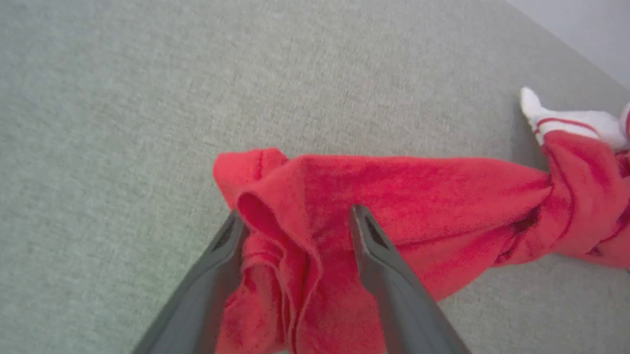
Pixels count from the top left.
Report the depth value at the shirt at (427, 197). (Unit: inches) 5 in
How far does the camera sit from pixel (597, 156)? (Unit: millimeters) 142 mm
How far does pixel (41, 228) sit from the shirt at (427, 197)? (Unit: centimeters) 16 cm
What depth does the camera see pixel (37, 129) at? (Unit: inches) 4 in
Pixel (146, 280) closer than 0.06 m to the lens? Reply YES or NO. NO
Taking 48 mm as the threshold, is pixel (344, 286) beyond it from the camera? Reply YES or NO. YES
